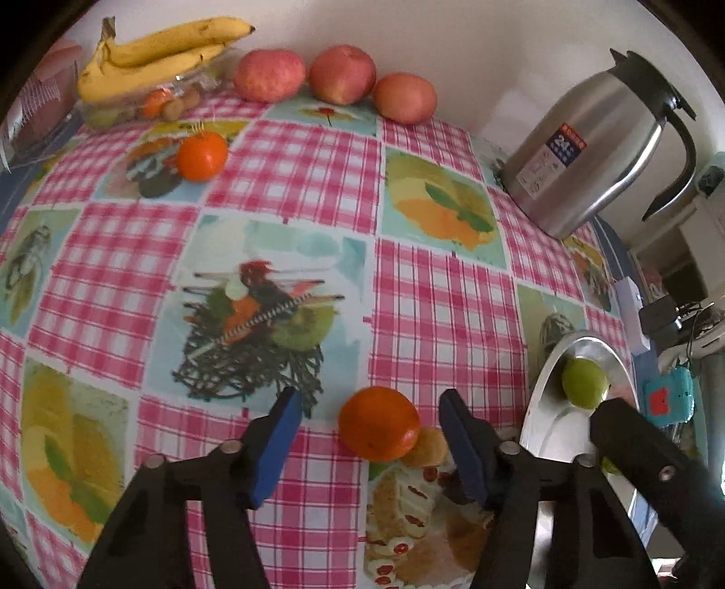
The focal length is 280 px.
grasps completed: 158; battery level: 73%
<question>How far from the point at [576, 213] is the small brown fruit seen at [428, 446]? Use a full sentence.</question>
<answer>The distance separating the small brown fruit seen at [428, 446] and the point at [576, 213] is roughly 29.1 centimetres.</answer>
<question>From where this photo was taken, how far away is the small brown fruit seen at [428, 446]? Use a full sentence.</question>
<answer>The picture puts the small brown fruit seen at [428, 446] at a depth of 12.0 centimetres.</answer>
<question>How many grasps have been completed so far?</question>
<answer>158 grasps have been completed so far.</answer>
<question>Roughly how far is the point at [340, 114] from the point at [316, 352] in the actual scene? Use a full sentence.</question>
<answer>A straight line from the point at [340, 114] to the point at [316, 352] would be 25.1 centimetres long.</answer>
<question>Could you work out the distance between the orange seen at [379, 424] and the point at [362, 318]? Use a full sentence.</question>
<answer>The Euclidean distance from the orange seen at [379, 424] to the point at [362, 318] measures 6.5 centimetres.</answer>
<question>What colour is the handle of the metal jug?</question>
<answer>The jug's handle is black.</answer>
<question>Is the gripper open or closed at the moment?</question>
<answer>Open</answer>
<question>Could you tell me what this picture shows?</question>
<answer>A robot gripper reaches over a table with a patterned pink checked tablecloth, where various fruits, a metal bowl and a steel jug are set out.</answer>
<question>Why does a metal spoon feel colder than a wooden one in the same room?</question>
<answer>Metal conducts heat away from your hand faster than wood does, so it feels colder.</answer>
